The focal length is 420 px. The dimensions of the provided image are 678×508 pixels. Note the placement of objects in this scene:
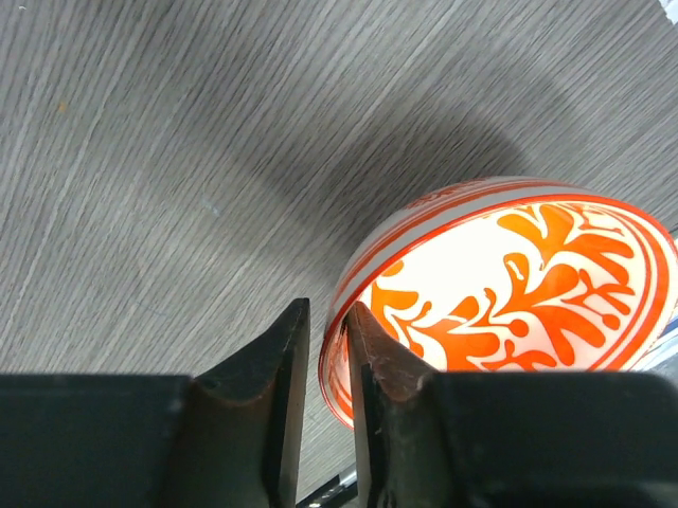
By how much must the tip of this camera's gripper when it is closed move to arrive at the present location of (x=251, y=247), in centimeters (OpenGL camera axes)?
(-3.1, 2.3, -1.9)

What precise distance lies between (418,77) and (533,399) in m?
0.126

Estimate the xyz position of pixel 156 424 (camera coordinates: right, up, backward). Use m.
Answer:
(-0.014, -0.013, -0.032)

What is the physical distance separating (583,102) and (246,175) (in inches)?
4.91

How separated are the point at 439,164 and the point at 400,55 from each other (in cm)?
4.3

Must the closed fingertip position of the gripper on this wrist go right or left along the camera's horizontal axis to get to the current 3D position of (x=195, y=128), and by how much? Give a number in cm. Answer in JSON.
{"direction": "left", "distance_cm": 4.3}

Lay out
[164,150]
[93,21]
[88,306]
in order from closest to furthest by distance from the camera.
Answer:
[93,21], [164,150], [88,306]

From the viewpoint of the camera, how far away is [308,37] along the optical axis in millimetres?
125

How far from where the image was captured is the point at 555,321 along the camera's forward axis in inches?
6.58

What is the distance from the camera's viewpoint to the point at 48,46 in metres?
0.117

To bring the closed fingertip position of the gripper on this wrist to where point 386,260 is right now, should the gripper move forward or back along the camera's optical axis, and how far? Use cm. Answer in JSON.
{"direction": "back", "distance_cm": 3.2}

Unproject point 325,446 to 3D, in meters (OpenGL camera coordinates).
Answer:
(-0.005, -0.123, -0.273)

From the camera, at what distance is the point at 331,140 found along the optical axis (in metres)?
0.145

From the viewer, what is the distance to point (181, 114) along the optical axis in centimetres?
13.3

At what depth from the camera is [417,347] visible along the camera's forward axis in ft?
0.592

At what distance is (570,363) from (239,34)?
0.551 feet

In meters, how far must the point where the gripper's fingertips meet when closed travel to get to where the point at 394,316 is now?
0.038

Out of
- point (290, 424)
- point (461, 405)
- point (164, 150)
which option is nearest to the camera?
point (461, 405)

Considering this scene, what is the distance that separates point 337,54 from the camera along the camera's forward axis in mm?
129

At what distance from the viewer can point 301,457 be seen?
10.97 inches

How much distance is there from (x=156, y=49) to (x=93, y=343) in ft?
0.440

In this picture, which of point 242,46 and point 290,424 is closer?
point 290,424

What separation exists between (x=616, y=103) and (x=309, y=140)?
11.4cm

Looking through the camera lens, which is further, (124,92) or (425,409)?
(124,92)

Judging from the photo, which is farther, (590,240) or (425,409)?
(590,240)

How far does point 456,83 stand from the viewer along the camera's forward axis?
0.139 metres

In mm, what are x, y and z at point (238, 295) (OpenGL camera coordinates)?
(-42, -16, -183)
